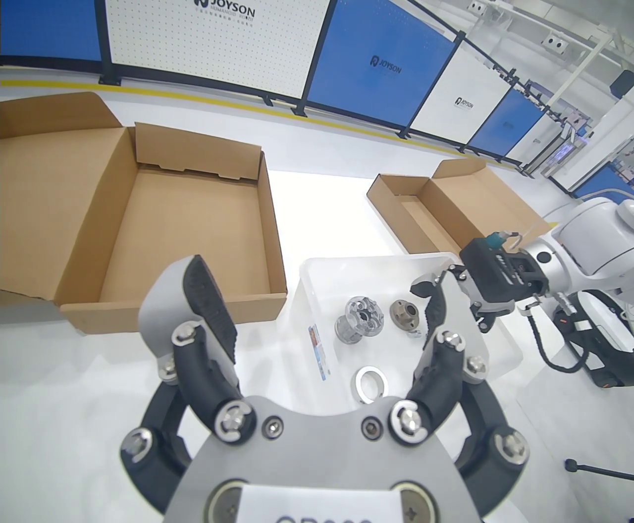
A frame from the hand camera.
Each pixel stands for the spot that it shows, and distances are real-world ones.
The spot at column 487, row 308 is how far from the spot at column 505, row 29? 3.85 meters
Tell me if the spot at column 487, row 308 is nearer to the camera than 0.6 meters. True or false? True
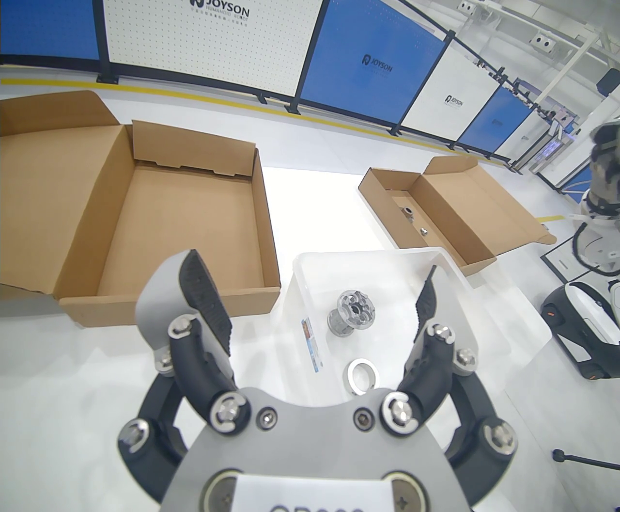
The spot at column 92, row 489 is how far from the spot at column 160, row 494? 0.25 meters
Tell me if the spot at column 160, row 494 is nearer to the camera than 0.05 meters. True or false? False
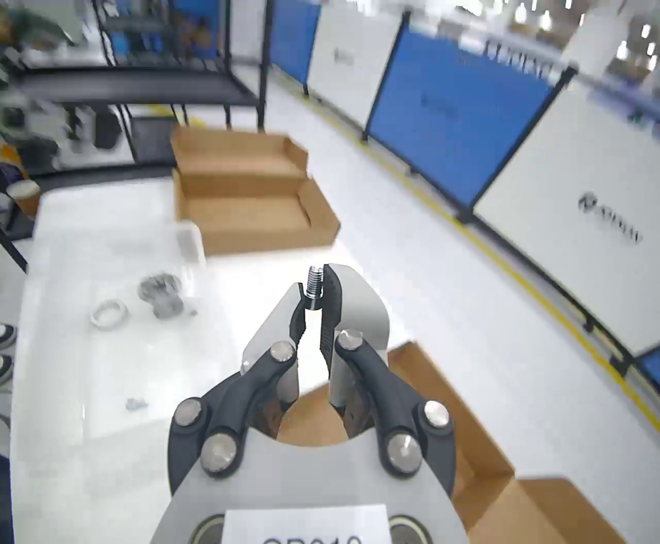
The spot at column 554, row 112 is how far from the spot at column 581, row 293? 1.15 meters
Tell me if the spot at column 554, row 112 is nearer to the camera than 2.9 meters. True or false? True
